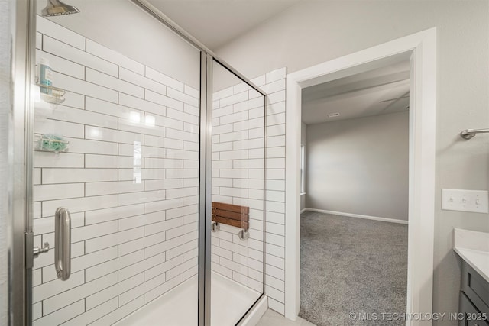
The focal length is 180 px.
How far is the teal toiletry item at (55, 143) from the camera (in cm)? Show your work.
Edges: (39, 141), (68, 144)
Actual span: about 15.5 cm
Apparent span = sqrt((68 - 39)^2 + (144 - 141)^2) = 29 px
Distance = focal length * actual span / apparent span = 180 * 15.5 / 29 = 96.2 cm
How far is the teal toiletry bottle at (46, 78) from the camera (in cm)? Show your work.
Edges: (45, 59), (45, 93)
Actual span: about 17.3 cm
Apparent span = 93 - 59 = 34 px
Distance = focal length * actual span / apparent span = 180 * 17.3 / 34 = 91.6 cm
